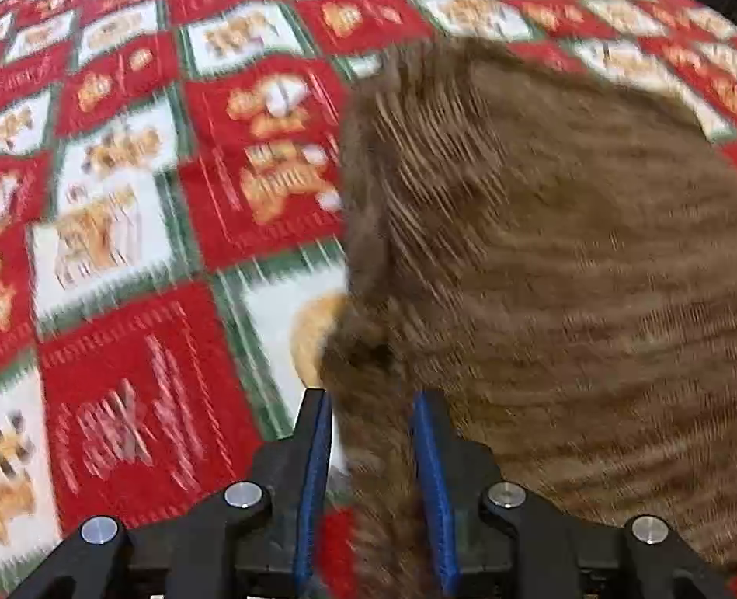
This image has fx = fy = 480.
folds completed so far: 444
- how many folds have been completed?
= 444 folds have been completed.
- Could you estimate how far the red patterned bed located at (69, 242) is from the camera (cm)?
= 20.1
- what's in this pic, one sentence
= A gripper with blue-lined fingers is at the edge of a brown textured fabric item lying on a red, white and green patterned cover.
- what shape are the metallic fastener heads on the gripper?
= They're round.
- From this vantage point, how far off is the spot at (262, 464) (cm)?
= 9.4
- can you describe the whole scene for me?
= A brown, ribbed-looking piece of fabric lies on a patchwork-patterned cover with red and white squares, green borders and small tan cartoon figures. Two dark gripper fingers with blue inner faces reach in from the bottom, near the left edge of the brown fabric. The picture is a bit blurry.
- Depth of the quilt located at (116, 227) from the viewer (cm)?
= 20.4
